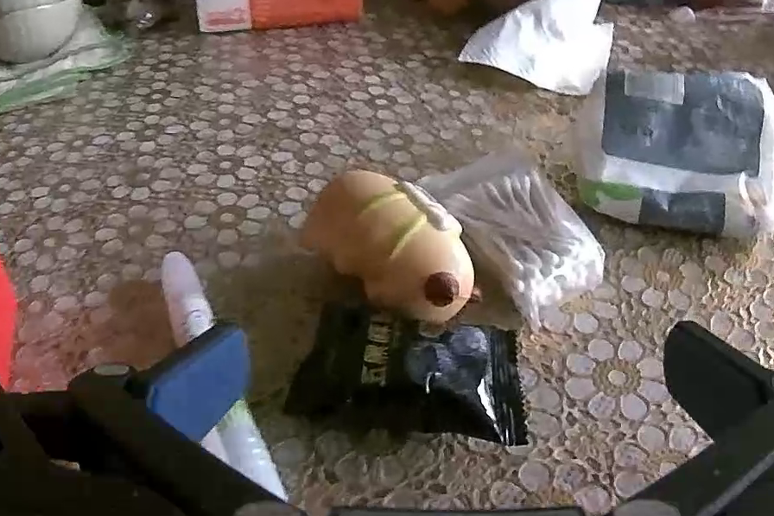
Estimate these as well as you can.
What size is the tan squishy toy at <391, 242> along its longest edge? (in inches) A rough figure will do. Roughly 3 in.
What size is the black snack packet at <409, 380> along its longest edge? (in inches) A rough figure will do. Roughly 3 in.
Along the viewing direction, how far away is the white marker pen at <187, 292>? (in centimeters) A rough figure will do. Roughly 24 cm.
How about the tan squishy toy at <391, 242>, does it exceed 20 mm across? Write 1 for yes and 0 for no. 1
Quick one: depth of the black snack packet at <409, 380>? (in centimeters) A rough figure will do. Roughly 21 cm.
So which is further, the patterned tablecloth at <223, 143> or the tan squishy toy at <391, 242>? The patterned tablecloth.
